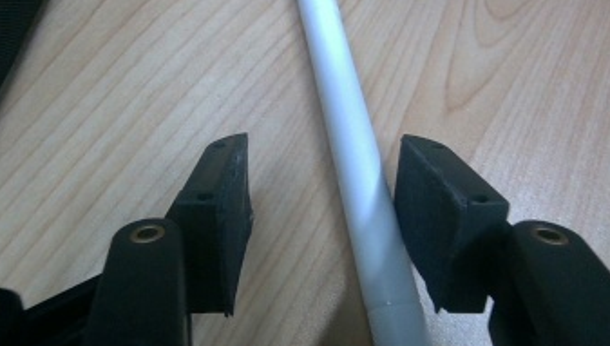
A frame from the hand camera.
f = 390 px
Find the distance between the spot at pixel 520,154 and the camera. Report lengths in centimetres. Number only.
12.1
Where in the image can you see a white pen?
353,163
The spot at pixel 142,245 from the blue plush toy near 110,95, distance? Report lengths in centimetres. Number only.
not in view
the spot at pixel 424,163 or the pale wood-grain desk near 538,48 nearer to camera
spot at pixel 424,163
